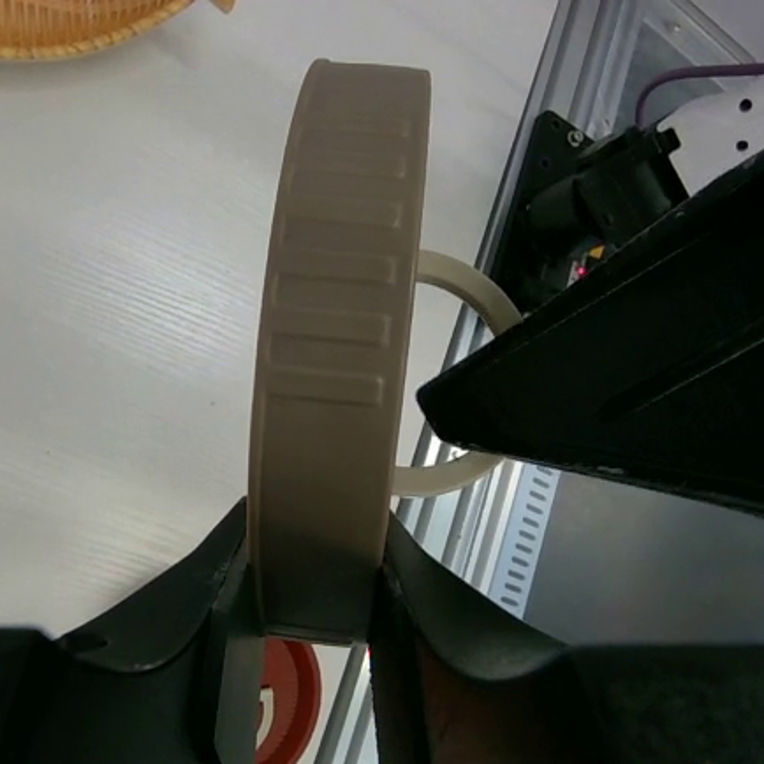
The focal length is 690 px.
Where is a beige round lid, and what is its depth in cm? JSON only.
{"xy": [342, 317], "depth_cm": 9.1}
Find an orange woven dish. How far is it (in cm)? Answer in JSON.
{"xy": [18, 27], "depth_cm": 40.1}
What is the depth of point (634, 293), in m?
0.124
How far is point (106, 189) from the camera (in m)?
0.429
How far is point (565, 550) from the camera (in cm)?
56.5
